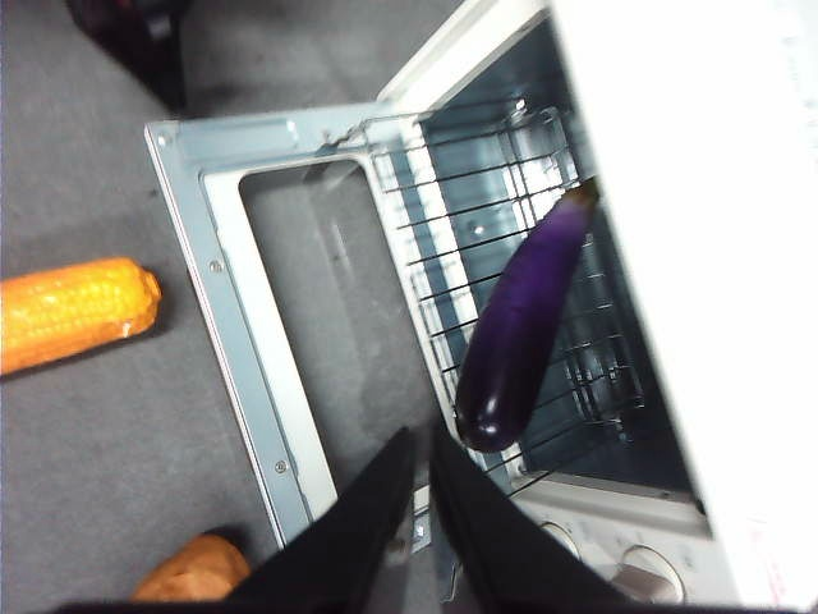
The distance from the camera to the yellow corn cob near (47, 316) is 11.4 in.
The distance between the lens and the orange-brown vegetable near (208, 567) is 12.0 in.
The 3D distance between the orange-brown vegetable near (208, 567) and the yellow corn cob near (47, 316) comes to 6.0 in.
